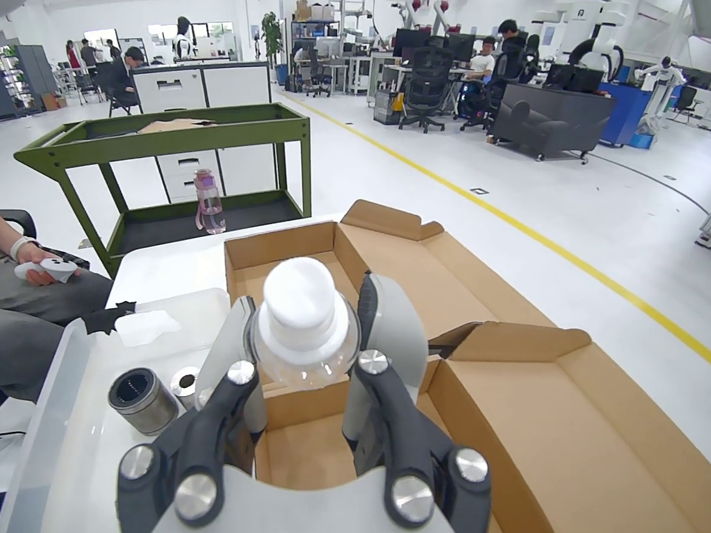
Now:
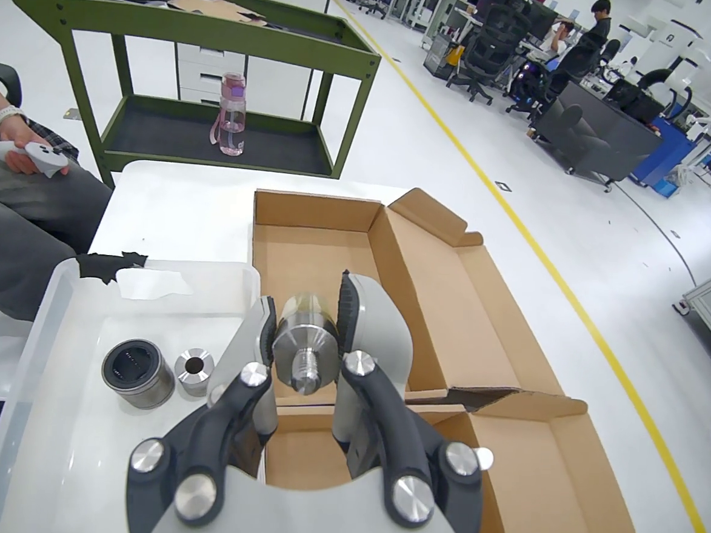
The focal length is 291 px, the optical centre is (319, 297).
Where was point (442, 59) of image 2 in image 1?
[388, 109]
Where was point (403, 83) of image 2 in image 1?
[359, 138]
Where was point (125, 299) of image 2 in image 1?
[128, 347]
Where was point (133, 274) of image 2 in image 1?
[128, 321]
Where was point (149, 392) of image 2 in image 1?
[150, 411]
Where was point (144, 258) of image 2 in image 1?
[133, 304]
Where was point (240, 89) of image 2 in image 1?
[209, 179]
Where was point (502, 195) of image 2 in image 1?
[481, 199]
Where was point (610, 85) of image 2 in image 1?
[545, 73]
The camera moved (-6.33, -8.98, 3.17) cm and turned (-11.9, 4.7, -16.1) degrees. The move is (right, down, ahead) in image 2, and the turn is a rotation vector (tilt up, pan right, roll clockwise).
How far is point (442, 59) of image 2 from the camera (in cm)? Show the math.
Same point in image 1: (388, 109)
Lens distortion: too large to triangulate
Depth ≈ 322.7 cm
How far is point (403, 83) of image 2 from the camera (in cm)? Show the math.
Same point in image 1: (359, 138)
Lens distortion: too large to triangulate
Depth ≈ 297.8 cm
